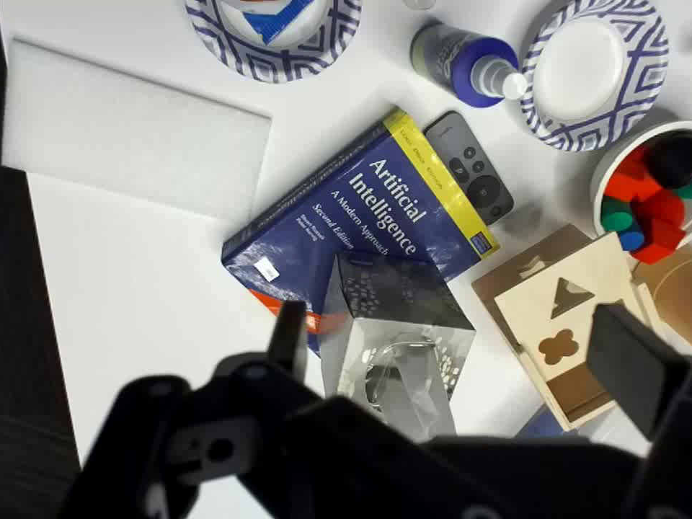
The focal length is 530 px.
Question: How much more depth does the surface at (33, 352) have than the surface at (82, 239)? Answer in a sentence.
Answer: I'd say 94 cm.

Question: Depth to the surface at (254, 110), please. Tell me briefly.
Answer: 52 cm from the camera.

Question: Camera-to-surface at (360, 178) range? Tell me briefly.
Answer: Roughly 52 cm.

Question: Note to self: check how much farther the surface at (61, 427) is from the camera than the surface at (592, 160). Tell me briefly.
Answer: Something like 104 cm.

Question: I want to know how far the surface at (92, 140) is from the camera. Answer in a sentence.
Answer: The surface at (92, 140) sits about 50 cm away.

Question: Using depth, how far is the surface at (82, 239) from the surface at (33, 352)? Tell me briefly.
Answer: roughly 115 cm

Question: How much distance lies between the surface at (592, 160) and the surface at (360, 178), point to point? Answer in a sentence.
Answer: It's about 28 cm.

